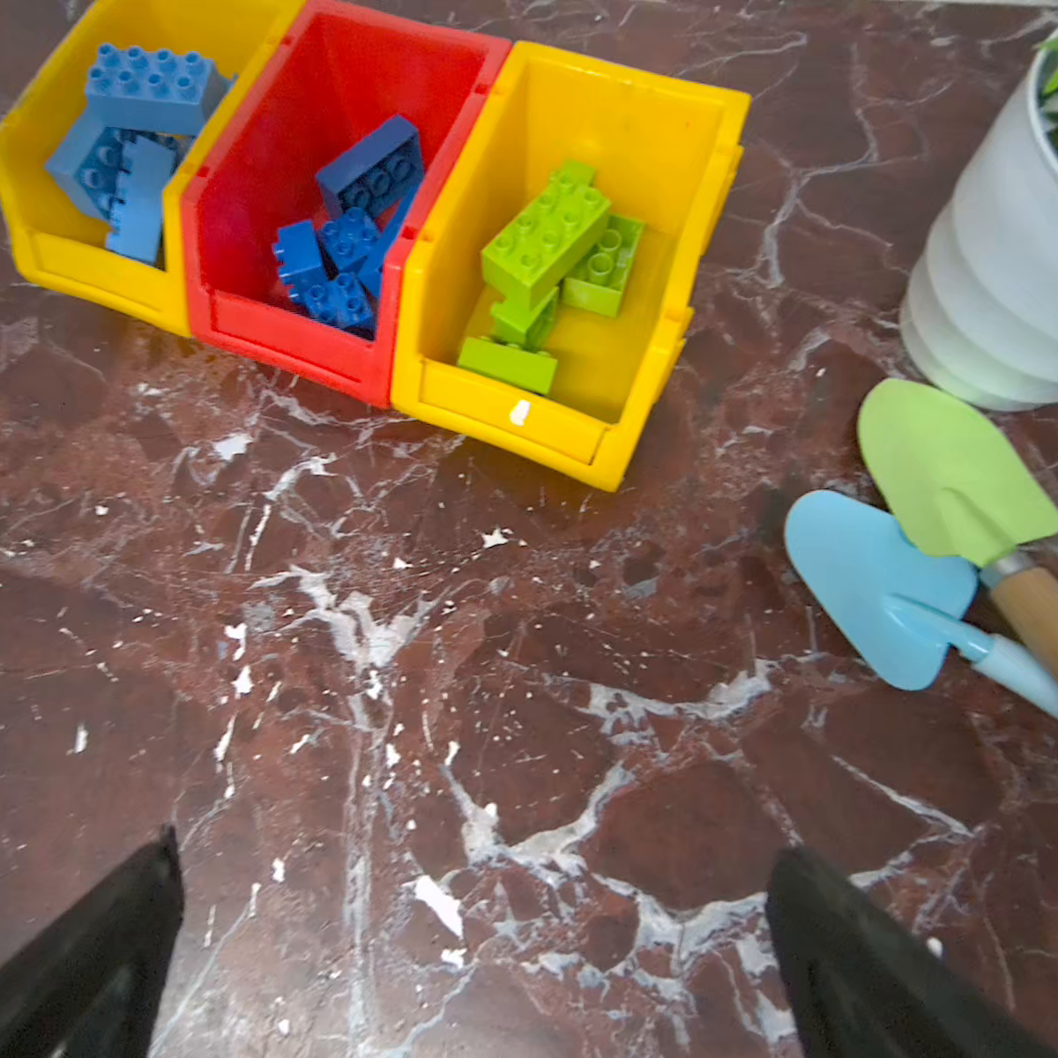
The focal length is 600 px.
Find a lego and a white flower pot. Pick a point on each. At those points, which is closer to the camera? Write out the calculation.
Lego: pixel (374, 174), depth ≈ 34.6 cm
White flower pot: pixel (1049, 306), depth ≈ 23.6 cm
Comparison: 23.6 < 34.6
Answer: white flower pot
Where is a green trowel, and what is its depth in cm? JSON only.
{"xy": [967, 501], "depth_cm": 28.6}
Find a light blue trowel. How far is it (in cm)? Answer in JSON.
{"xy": [890, 592], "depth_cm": 27.7}
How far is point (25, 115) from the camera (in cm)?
31.4
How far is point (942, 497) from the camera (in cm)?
28.9
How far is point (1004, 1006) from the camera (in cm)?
23.4
